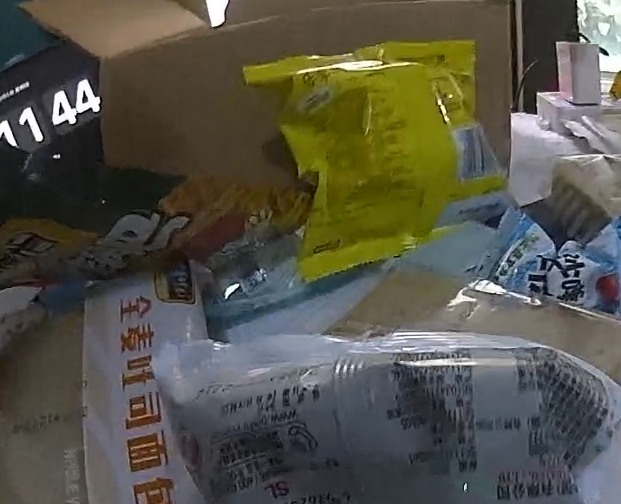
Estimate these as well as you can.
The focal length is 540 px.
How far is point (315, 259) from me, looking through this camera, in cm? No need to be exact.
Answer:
25 cm
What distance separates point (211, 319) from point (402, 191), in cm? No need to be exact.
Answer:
11 cm
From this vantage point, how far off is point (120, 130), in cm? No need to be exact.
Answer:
34 cm
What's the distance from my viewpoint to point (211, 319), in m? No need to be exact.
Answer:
0.25 m
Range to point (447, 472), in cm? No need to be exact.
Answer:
8 cm
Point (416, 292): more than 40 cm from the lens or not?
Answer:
No
